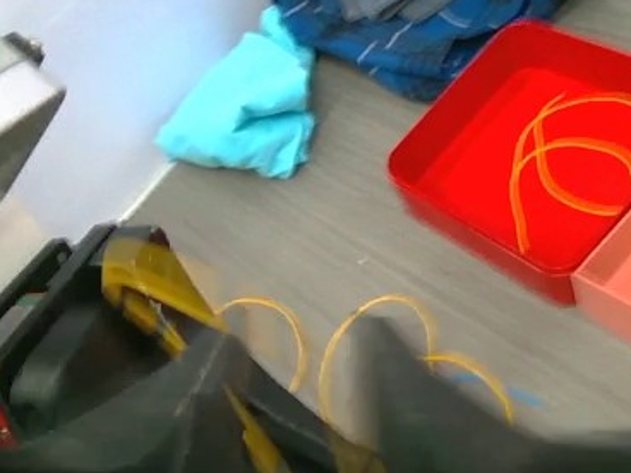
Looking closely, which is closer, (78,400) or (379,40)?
(78,400)

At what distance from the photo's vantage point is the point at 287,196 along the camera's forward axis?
652 mm

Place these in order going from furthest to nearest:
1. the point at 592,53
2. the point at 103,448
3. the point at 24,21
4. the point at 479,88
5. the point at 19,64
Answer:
1. the point at 24,21
2. the point at 479,88
3. the point at 592,53
4. the point at 19,64
5. the point at 103,448

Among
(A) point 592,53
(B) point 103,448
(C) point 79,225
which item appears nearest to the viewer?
(B) point 103,448

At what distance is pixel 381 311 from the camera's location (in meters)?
0.549

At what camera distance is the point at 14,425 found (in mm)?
136

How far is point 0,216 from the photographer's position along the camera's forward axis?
0.170 metres

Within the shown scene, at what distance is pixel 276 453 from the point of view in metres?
0.171

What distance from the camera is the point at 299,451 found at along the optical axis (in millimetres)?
174

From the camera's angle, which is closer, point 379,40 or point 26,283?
point 26,283

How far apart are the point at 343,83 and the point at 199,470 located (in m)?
0.628

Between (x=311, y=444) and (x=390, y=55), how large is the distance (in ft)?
1.711

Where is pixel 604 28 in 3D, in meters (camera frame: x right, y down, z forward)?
(0.260, -0.187, 0.604)

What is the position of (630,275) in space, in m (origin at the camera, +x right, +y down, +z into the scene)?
(0.227, 0.028, 0.480)

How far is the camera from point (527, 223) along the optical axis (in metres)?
0.534

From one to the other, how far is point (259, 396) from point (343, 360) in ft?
1.211

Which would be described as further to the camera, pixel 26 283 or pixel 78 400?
pixel 26 283

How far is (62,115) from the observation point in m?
0.704

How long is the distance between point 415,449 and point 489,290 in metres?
0.441

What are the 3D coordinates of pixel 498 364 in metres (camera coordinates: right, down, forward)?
(0.134, 0.094, 0.489)

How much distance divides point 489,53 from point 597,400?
0.297 metres

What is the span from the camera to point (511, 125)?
23.17 inches

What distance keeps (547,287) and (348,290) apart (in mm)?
167
